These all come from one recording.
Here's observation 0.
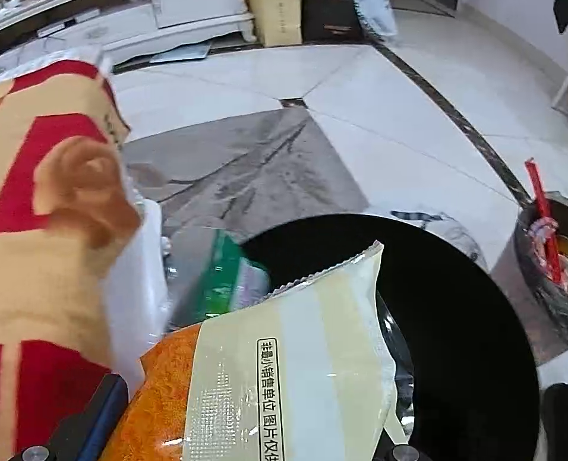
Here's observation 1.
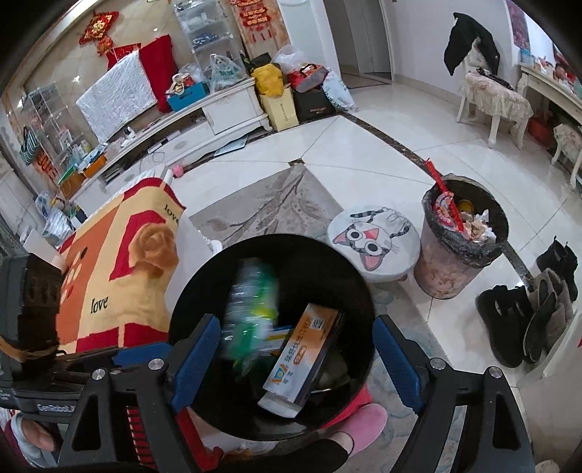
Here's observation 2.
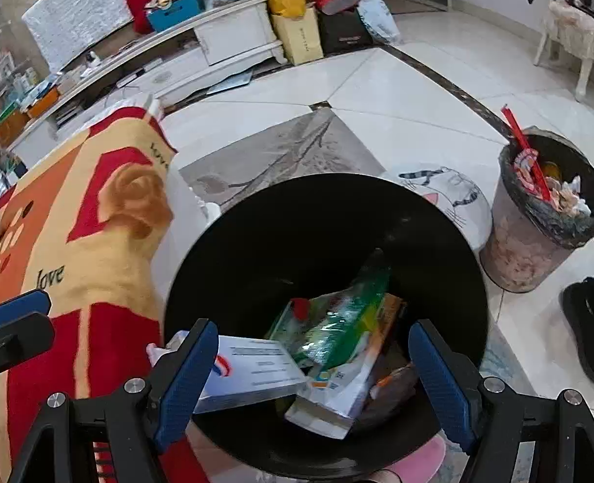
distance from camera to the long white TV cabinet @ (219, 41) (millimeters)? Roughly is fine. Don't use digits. one thousand three hundred sixty-three millimetres
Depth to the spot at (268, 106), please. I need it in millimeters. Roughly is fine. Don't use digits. one thousand two hundred eighty millimetres
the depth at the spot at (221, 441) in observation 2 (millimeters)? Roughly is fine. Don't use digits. one hundred thirty-five millimetres
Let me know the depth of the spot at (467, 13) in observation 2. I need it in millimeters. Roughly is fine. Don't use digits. one thousand nine hundred fifteen millimetres
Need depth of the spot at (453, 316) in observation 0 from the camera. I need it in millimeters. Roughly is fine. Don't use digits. two hundred seventeen millimetres
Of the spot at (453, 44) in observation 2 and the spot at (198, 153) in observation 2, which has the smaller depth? the spot at (198, 153) in observation 2
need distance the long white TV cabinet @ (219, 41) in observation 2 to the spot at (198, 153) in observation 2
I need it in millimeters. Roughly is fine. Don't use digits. seven hundred sixty-three millimetres
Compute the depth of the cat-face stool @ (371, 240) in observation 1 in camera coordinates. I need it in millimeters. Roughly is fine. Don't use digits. five hundred seventy-eight millimetres
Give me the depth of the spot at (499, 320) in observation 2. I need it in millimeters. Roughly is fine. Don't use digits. five hundred forty-nine millimetres
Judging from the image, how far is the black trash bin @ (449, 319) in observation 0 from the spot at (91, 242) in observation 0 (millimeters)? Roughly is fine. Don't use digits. two hundred thirty-three millimetres
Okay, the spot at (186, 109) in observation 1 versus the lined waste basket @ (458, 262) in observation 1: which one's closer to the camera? the lined waste basket @ (458, 262) in observation 1
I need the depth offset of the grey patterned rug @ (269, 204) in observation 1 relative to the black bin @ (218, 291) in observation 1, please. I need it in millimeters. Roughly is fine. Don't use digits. seven hundred seventy-five millimetres
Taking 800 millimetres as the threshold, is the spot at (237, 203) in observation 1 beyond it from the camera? yep
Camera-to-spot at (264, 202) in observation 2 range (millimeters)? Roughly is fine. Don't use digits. two hundred twenty-eight millimetres
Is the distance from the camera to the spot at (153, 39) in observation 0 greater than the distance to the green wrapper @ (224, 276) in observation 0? yep
